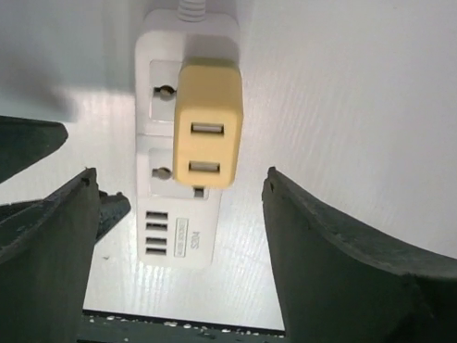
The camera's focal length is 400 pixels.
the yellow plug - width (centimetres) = 2.5
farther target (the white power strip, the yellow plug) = white power strip
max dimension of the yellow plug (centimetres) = 5.4
